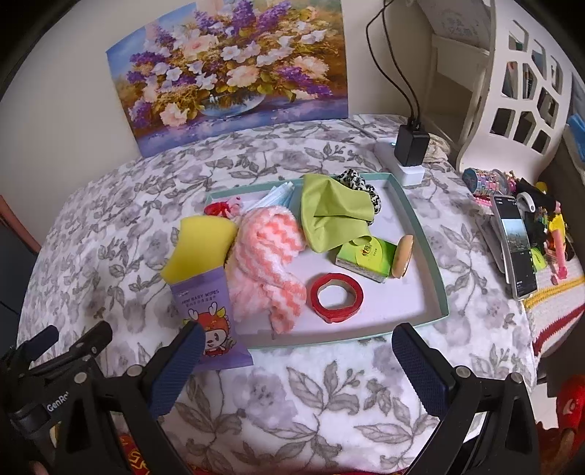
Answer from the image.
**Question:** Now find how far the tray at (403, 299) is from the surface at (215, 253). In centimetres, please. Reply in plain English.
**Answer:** A string stretched from the surface at (215, 253) to the tray at (403, 299) would measure 22.7 cm.

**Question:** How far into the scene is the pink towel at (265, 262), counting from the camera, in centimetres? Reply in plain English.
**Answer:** The pink towel at (265, 262) has a depth from the camera of 20.9 cm.

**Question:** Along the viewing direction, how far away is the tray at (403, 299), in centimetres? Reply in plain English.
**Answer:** From the lens, the tray at (403, 299) is about 24.5 cm away.

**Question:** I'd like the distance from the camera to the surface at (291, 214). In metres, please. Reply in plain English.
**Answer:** The camera sees the surface at (291, 214) at a depth of 0.246 m.

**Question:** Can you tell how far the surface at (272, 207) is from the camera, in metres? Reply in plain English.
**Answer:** Measured from the camera, the surface at (272, 207) is 0.236 m away.

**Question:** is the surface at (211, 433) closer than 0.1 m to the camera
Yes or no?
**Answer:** No.

